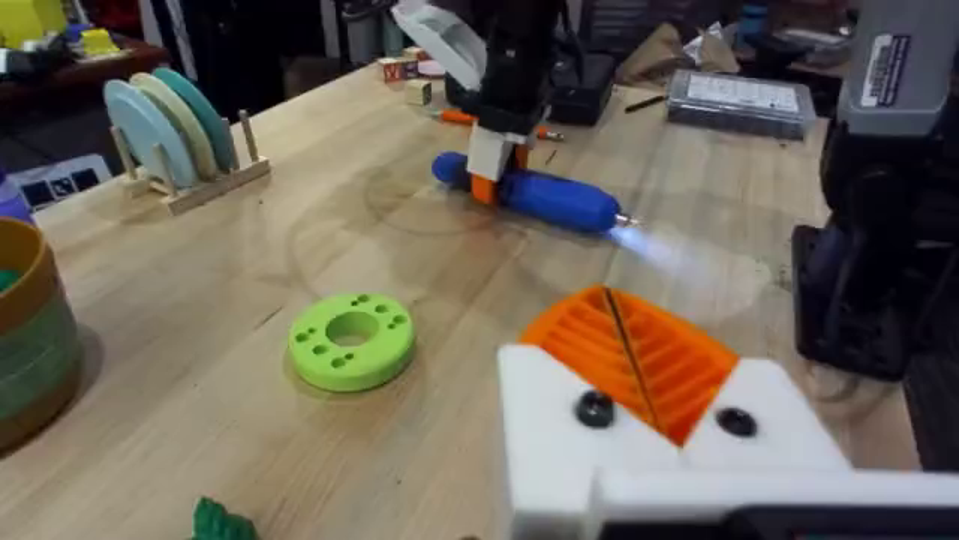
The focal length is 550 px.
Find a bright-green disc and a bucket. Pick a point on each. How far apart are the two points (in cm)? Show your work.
Bright-green disc: pixel (351, 335), depth ≈ 41.1 cm
Bucket: pixel (41, 353), depth ≈ 31.9 cm
Gap across the image ≈ 16.1 cm
Depth gap = 41.1 − 31.9 = 9.2 cm
Straight-line distance = √(gap across the image² + depth gap²) = √(16.1² + 9.2²) = 18.5 cm
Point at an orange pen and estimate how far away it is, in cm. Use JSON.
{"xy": [451, 114], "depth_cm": 78.5}
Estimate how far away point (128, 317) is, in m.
0.426
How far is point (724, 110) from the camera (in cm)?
76.6
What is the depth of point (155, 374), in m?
0.379
